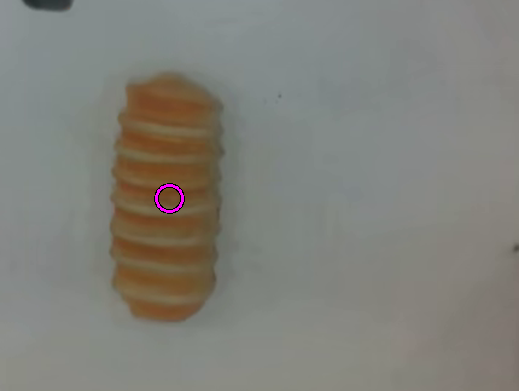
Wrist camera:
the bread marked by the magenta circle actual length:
145 millimeters
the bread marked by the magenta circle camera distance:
405 millimeters
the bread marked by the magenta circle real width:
62 millimeters
